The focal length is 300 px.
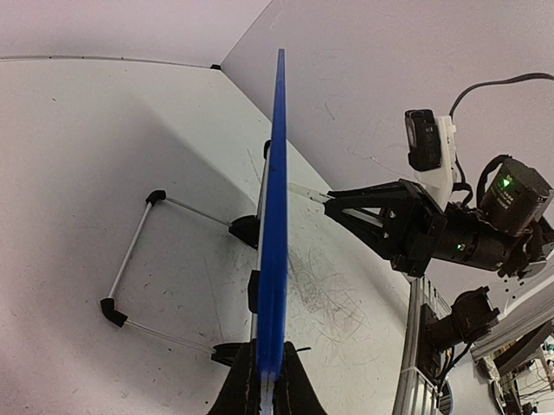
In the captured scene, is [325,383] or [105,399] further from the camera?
[325,383]

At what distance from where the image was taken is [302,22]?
0.60 metres

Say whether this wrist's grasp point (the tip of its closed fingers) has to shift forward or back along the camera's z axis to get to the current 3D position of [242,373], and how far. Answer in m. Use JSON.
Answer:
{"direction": "back", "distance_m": 0.023}

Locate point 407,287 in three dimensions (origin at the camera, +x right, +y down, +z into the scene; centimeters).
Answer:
(31.1, 19.3, 59.9)

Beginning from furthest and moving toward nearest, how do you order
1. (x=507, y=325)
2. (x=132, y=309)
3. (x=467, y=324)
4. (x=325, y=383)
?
1. (x=507, y=325)
2. (x=467, y=324)
3. (x=325, y=383)
4. (x=132, y=309)

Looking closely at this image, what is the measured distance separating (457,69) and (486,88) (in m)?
0.07

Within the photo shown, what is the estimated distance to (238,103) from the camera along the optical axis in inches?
24.59

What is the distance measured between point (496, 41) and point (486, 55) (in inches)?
1.69

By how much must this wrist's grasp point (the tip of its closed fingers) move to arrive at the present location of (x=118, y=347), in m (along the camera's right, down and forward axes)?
(-0.116, 0.059, 0.093)

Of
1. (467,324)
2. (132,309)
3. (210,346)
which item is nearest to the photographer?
(132,309)

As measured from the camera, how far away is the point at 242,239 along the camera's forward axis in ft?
1.17

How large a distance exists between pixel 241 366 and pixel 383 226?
22.4 cm

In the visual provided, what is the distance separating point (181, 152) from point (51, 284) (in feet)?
0.82

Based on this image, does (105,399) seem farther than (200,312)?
No

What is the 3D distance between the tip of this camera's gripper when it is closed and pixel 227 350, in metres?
0.17

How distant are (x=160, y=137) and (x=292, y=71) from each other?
40.4cm

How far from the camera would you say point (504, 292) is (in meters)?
0.37

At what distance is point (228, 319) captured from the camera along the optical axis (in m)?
0.27

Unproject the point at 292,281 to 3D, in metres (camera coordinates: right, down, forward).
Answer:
(0.029, 0.102, 0.370)

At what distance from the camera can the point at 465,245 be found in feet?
0.80

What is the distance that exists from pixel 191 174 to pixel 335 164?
0.38m

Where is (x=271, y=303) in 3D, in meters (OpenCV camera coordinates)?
(0.000, 0.024, 0.065)

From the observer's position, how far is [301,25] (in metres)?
0.61

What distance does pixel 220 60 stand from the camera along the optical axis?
2.328ft

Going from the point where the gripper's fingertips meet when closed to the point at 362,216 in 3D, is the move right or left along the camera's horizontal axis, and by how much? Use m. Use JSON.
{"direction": "right", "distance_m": 0.090}

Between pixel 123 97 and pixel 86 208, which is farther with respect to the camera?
pixel 123 97

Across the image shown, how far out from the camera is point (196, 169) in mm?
385
